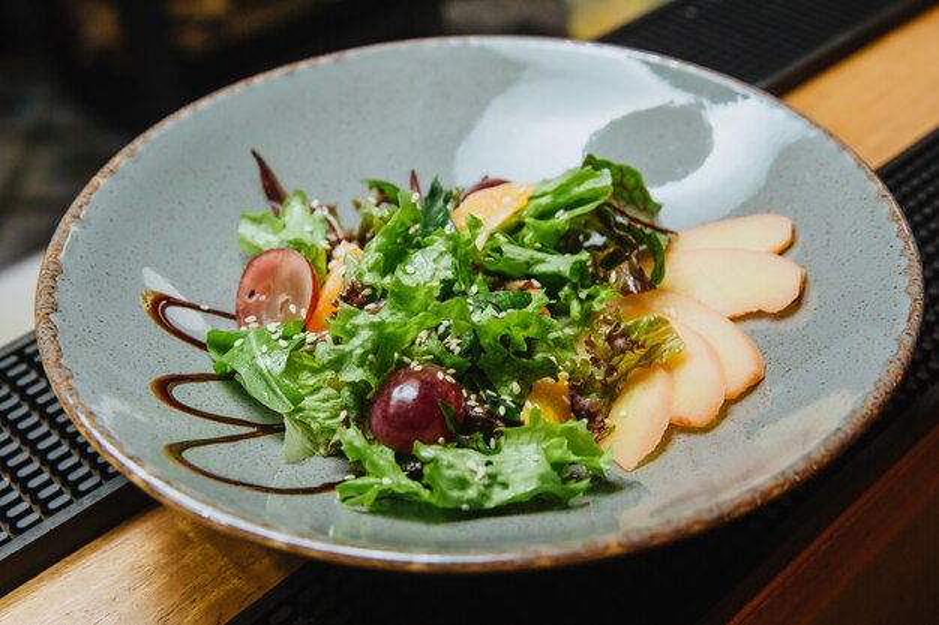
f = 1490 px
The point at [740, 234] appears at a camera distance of 48 centimeters.
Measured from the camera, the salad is 42 centimeters away.
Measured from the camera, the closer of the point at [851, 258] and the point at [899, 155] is the point at [851, 258].
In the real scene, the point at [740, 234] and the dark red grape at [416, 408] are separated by 14 centimeters, point to point.
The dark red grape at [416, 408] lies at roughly 40 centimeters from the camera.
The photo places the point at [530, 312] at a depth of 42 centimeters.
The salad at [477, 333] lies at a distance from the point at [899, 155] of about 23 centimeters.
